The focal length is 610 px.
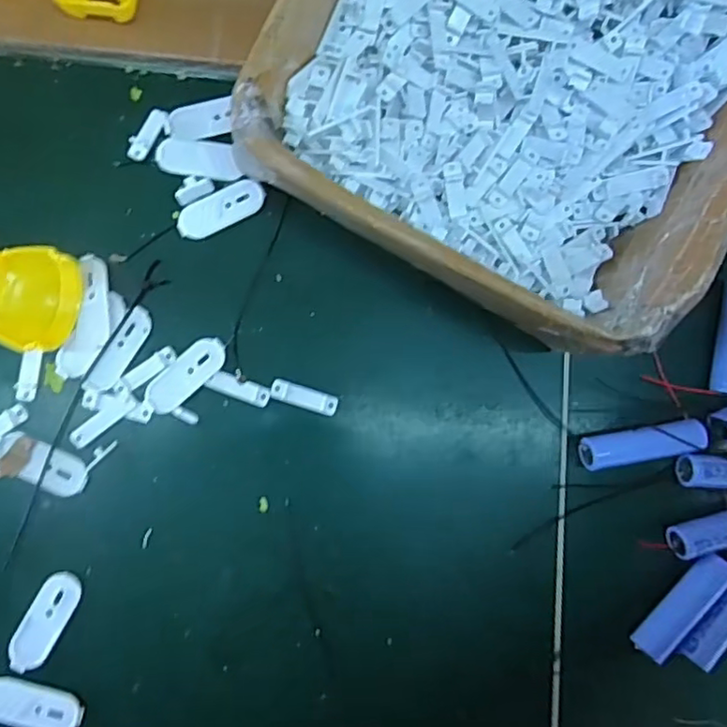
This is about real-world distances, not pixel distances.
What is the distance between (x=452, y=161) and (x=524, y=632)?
0.258 metres

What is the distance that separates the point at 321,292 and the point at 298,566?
0.151 m

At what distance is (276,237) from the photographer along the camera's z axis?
1.115ft

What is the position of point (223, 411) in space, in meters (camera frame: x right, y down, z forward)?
(-0.077, 0.026, 0.330)

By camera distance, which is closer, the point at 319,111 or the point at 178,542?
the point at 319,111

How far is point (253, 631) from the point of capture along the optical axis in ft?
1.080

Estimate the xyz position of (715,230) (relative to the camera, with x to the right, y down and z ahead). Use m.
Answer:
(0.158, -0.060, 0.289)

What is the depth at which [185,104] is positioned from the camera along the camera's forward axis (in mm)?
332

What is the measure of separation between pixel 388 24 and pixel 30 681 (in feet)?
1.252

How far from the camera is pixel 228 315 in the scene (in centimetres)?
33.4

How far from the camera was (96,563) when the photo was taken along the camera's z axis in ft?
1.043

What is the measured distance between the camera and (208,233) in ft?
1.088

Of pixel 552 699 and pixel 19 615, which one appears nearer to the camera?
pixel 19 615

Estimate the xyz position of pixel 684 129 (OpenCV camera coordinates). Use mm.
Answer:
(165, -122, 329)

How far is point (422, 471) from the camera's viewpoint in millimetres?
348

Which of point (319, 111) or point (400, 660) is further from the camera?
point (400, 660)

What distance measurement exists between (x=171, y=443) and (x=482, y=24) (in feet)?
0.888

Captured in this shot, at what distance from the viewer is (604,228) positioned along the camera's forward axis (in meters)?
0.341

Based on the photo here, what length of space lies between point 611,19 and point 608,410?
206mm

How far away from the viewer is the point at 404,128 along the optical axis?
0.308m

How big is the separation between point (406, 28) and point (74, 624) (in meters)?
0.351
